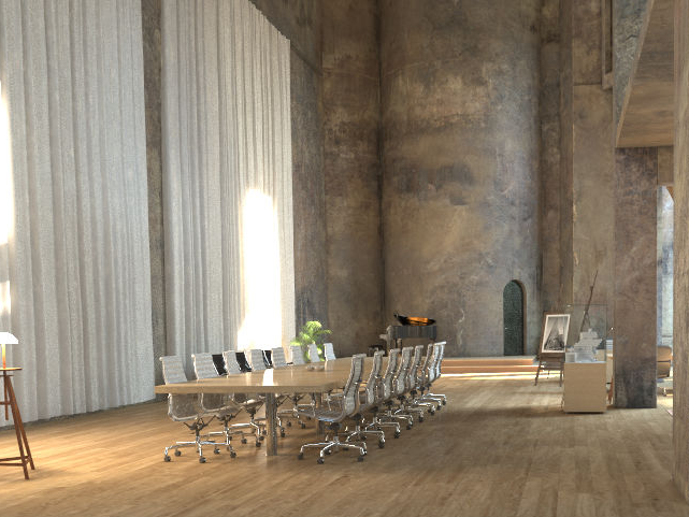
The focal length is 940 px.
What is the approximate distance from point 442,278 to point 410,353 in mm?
16241

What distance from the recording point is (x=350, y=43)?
2993cm

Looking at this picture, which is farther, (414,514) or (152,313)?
(152,313)

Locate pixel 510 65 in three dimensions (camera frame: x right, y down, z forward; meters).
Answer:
(4.89, -5.63, 28.54)

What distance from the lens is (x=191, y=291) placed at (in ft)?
59.9

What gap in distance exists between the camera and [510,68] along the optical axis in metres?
28.5

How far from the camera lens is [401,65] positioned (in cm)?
2926

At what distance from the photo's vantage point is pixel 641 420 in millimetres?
11919

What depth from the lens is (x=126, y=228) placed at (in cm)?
1595

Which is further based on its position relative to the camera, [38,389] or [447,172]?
[447,172]

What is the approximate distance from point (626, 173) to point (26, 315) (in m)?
8.68

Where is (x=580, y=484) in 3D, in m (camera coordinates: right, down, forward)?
(1.88, 1.78, 7.26)

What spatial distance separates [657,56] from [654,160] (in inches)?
191

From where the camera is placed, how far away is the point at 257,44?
75.6 feet

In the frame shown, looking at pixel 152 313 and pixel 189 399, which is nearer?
pixel 189 399

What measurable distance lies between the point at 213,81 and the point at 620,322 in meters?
10.3

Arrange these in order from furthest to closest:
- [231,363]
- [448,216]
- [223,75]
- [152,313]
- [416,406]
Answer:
[448,216], [223,75], [152,313], [416,406], [231,363]

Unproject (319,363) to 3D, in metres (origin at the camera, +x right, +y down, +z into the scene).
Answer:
(-0.36, 1.51, 13.60)

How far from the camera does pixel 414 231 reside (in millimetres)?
28600

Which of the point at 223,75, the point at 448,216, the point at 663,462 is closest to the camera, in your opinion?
the point at 663,462

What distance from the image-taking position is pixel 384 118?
30.1 meters

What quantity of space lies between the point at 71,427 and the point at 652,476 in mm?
8172

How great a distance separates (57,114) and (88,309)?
2795 mm
